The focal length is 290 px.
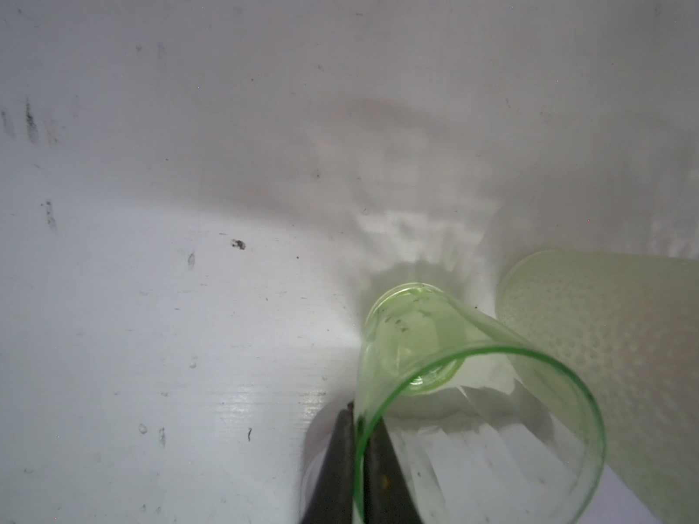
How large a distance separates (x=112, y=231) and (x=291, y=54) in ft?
0.366

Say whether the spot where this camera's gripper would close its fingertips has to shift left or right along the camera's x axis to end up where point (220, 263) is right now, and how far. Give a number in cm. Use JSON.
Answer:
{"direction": "left", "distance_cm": 6.4}

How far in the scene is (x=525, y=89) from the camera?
0.137 m

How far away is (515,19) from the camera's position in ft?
0.429

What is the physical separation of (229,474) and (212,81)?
19.1 cm

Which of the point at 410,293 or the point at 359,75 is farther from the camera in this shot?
the point at 410,293

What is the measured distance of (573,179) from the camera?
5.80 inches

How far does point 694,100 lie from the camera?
5.62 inches

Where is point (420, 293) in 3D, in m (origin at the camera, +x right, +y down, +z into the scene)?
(0.038, 0.015, 0.156)

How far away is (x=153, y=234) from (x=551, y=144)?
0.647ft

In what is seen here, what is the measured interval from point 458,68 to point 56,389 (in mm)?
246

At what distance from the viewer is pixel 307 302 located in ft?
0.501

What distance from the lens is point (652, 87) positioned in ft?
0.460

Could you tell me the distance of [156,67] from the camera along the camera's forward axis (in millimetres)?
128

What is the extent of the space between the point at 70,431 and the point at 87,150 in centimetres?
13.5

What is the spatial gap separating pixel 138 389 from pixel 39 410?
0.050 meters

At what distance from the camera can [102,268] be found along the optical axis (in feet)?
0.469

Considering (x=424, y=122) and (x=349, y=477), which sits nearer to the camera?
(x=349, y=477)

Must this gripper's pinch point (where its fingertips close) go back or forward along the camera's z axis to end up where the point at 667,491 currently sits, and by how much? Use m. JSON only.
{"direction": "back", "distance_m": 0.026}

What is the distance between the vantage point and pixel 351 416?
0.297 ft

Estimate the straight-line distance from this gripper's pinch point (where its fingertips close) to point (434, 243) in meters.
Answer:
0.091

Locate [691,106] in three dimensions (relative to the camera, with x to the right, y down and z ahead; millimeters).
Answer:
(175, -74, 143)

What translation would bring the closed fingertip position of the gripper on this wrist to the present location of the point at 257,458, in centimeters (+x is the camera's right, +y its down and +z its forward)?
(-5.3, 5.5, 7.5)

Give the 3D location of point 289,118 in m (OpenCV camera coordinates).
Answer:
(-0.027, -0.061, 0.134)
